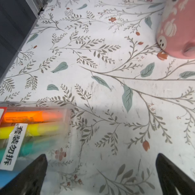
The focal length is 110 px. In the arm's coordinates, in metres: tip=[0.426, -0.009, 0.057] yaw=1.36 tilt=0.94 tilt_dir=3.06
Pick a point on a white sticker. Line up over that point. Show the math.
White sticker: at (13, 146)
Spot straight below the gripper: (106, 160)
Gap right in the image ≈ -0.114 m
Gap up in the image ≈ 0.015 m
Image right, in the arm's axes = (cos(yaw), sin(yaw)) = (cos(1.36), sin(1.36)) = (0.209, 0.978)
Image up, in the arm's axes = (-sin(yaw), cos(yaw)) = (-0.978, 0.209)
Move = gap right · image right + gap up · image up = -0.114 · (0.209, 0.978) + 0.015 · (-0.978, 0.209) = (-0.038, -0.108) m
Goal = tip + move = (0.426, -0.009) + (-0.038, -0.108) = (0.388, -0.117) m
Distance to move = √((-0.038)² + (-0.108)²) = 0.114 m
Lined up already (within 0.02 m)? 0.114 ≥ 0.02, so no
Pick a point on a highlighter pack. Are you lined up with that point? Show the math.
Highlighter pack: at (39, 128)
Spot straight below the gripper: (106, 160)
Gap right in the image ≈ -0.084 m
Gap up in the image ≈ 0.035 m
Image right, in the arm's axes = (cos(yaw), sin(yaw)) = (cos(1.36), sin(1.36)) = (0.209, 0.978)
Image up, in the arm's axes = (-sin(yaw), cos(yaw)) = (-0.978, 0.209)
Move = gap right · image right + gap up · image up = -0.084 · (0.209, 0.978) + 0.035 · (-0.978, 0.209) = (-0.052, -0.075) m
Goal = tip + move = (0.426, -0.009) + (-0.052, -0.075) = (0.374, -0.084) m
Distance to move = √((-0.052)² + (-0.075)²) = 0.091 m
Lined up (within 0.02 m)? 0.091 ≥ 0.02, so no
